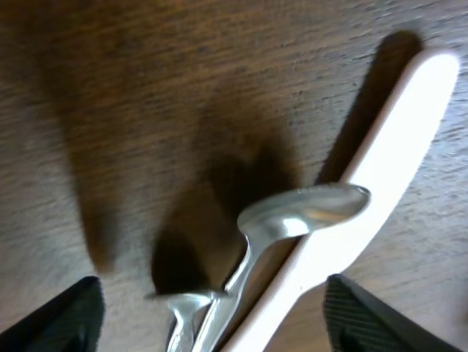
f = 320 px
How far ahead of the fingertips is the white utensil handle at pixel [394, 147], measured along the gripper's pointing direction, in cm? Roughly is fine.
1
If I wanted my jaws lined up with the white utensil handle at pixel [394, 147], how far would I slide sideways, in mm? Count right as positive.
+49
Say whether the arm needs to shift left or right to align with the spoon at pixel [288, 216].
right
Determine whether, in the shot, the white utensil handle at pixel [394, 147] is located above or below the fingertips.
above
